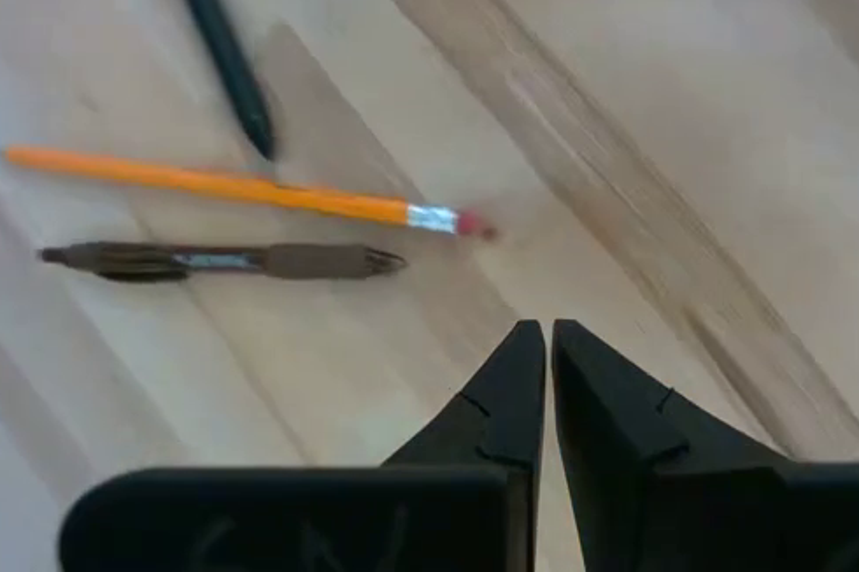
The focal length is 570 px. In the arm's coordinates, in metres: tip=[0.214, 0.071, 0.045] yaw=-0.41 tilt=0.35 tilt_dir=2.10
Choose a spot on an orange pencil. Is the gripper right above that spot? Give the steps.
Orange pencil: at (391, 211)
Spot straight below the gripper: (599, 292)
Gap right in the image ≈ -0.062 m
Gap up in the image ≈ 0.022 m
Image right, in the arm's axes = (cos(yaw), sin(yaw)) = (cos(-0.41), sin(-0.41)) = (0.917, -0.399)
Image up, in the arm's axes = (-sin(yaw), cos(yaw)) = (0.399, 0.917)
Move = gap right · image right + gap up · image up = -0.062 · (0.917, -0.399) + 0.022 · (0.399, 0.917) = (-0.048, 0.045) m
New position = tip + move = (0.214, 0.071) + (-0.048, 0.045) = (0.166, 0.116) m
Length of the move = √((-0.048)² + 0.045²) = 0.066 m
Lined up (within 0.02 m)? 0.066 ≥ 0.02, so no
